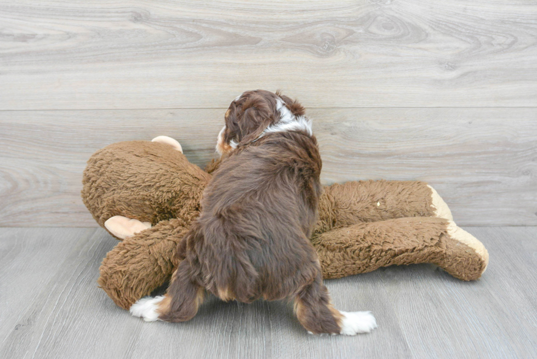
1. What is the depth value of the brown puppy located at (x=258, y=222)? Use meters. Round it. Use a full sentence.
Looking through the camera, the brown puppy located at (x=258, y=222) is about 0.66 meters away.
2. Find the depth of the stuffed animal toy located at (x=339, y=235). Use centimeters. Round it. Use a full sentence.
The stuffed animal toy located at (x=339, y=235) has a depth from the camera of 80 centimeters.
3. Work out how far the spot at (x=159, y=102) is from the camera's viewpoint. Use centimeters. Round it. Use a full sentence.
In camera coordinates, the spot at (x=159, y=102) has a depth of 87 centimeters.
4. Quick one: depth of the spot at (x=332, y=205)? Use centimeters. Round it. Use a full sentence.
The distance from the camera to the spot at (x=332, y=205) is 86 centimeters.
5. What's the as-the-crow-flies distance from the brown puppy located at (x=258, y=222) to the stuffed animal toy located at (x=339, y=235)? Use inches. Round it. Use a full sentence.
The distance separating the brown puppy located at (x=258, y=222) and the stuffed animal toy located at (x=339, y=235) is roughly 8 inches.
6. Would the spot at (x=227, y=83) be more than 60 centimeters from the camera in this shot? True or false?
true
